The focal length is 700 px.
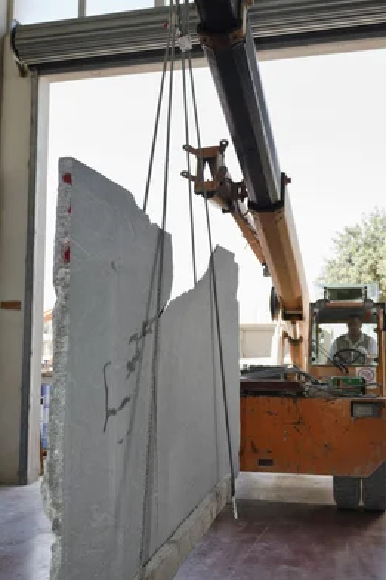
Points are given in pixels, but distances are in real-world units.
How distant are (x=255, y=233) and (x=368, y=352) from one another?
212 cm

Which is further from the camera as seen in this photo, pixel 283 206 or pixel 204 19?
pixel 283 206

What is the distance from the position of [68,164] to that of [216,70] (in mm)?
3355

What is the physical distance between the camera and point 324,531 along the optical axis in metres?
6.02

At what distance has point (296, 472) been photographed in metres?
6.56

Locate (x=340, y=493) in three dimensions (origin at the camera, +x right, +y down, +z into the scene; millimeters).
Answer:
(1443, 1985, 6879)

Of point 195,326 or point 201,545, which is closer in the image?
point 195,326

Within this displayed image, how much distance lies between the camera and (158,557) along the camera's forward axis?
2633mm

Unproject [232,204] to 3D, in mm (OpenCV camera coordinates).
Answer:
(404, -863, 7151)

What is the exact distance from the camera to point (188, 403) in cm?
322

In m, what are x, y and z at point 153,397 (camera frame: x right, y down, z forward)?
(-0.14, 0.38, 2.50)

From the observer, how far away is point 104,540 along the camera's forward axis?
210 centimetres

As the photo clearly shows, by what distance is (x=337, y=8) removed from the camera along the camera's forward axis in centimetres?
764

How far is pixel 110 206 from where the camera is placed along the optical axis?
2127 mm

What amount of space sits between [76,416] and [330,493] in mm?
6506

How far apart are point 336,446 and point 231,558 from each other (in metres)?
1.80

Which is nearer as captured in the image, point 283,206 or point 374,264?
point 283,206

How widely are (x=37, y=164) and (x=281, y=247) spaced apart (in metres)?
3.22

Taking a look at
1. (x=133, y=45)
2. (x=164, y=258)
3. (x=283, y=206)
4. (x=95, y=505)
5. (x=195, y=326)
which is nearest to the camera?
(x=95, y=505)

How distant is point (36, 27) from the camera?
8566 mm

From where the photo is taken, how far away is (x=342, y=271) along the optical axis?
96.7ft

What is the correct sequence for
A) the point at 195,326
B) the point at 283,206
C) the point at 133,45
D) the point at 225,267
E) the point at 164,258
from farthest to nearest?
the point at 133,45 → the point at 283,206 → the point at 225,267 → the point at 195,326 → the point at 164,258

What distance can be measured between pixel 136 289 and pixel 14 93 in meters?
7.12
